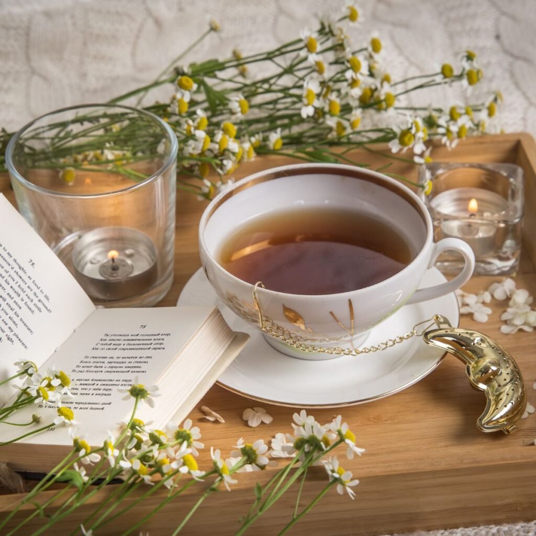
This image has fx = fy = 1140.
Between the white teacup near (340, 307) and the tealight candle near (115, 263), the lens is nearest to the white teacup.
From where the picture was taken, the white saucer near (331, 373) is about 19.4 inches away.
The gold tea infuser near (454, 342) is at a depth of 19.4 inches.
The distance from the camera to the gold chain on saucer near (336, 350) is 19.4 inches.
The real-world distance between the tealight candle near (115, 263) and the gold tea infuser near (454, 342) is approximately 6.8 inches.
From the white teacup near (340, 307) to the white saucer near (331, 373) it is 1.7 inches.
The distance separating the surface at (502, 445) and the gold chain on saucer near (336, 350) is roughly 3.1 inches.
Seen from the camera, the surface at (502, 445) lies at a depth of 18.4 inches.
